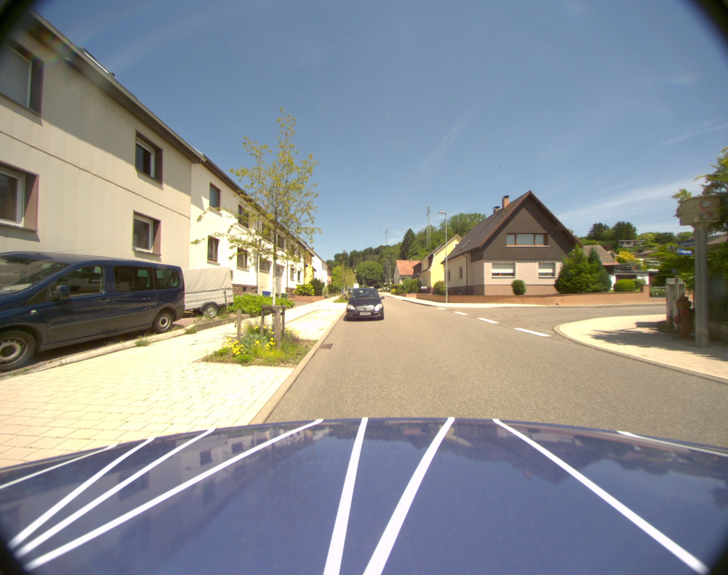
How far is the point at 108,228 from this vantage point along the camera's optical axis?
790 cm

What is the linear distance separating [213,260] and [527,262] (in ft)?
82.5

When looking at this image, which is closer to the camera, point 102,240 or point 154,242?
point 102,240

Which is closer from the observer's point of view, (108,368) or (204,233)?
(108,368)

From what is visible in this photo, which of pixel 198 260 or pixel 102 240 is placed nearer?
pixel 102 240

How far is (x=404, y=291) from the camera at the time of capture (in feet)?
169

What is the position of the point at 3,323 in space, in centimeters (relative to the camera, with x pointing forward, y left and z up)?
(378, 536, -49)

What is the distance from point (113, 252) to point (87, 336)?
453 cm

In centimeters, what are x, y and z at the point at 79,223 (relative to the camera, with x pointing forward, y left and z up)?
(708, 793, 186)

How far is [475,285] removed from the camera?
26.0 m

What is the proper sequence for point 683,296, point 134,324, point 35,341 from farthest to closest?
point 683,296
point 134,324
point 35,341

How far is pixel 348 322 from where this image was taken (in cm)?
1215

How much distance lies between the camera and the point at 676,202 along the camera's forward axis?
19.6 ft

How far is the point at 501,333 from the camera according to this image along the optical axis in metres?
8.91

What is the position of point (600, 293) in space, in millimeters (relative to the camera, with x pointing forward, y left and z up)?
(19731, -18169, -250)

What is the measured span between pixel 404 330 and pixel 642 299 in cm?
1890

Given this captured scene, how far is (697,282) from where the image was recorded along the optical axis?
553cm

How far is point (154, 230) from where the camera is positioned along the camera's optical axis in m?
9.85

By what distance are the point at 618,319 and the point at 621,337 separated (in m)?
5.42

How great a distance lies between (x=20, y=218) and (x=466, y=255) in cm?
2796

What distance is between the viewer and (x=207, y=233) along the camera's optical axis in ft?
42.9

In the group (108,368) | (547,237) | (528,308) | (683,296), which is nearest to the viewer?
(108,368)

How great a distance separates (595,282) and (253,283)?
1020 inches
